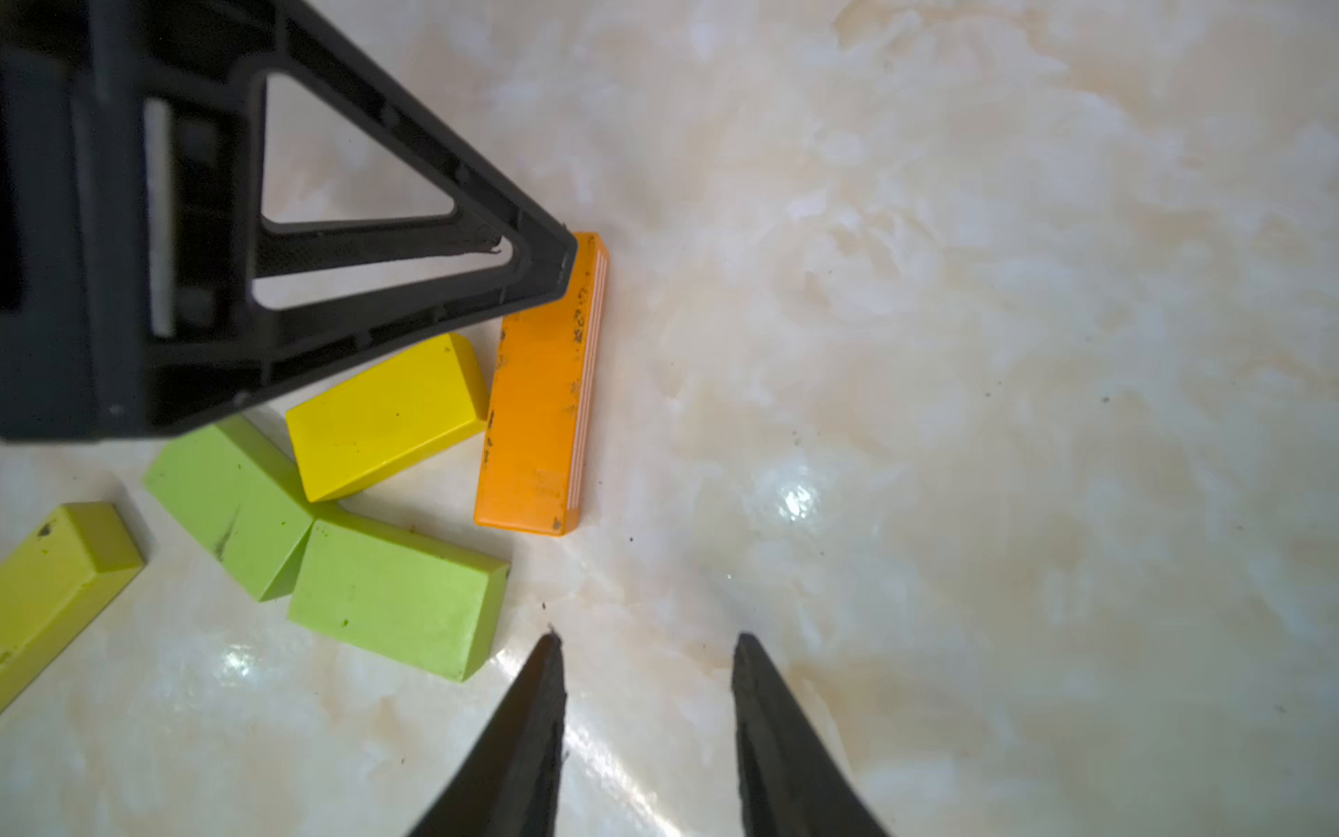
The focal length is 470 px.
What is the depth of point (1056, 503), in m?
0.137
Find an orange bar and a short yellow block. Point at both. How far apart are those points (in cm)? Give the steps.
Orange bar: pixel (551, 335), depth ≈ 14.6 cm
Short yellow block: pixel (397, 413), depth ≈ 14.9 cm
Gap in the image plane ≈ 5.4 cm
Depth gap = 14.9 − 14.6 = 0.3 cm
Straight-line distance = √(gap in the image plane² + depth gap²) = √(5.4² + 0.3²) = 5.4 cm
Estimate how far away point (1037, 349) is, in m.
0.144
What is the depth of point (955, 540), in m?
0.138
